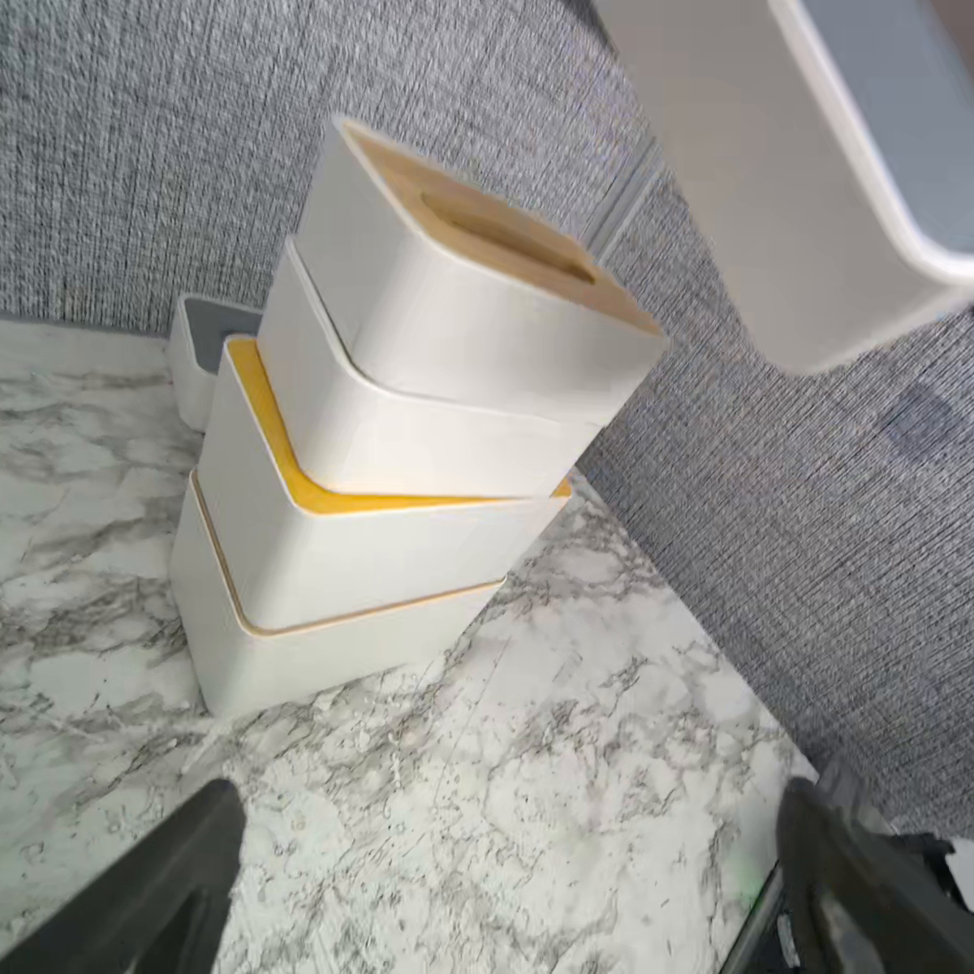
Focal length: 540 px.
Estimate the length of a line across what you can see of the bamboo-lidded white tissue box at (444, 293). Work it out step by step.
True span ≈ 19.3 cm
Endpoints: (301, 218), (632, 392)
Apparent span = √((632 − 301)² + (392 − 218)²) = 374 px
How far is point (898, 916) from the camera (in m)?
0.065
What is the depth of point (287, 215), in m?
0.589
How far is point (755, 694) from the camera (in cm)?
70.1
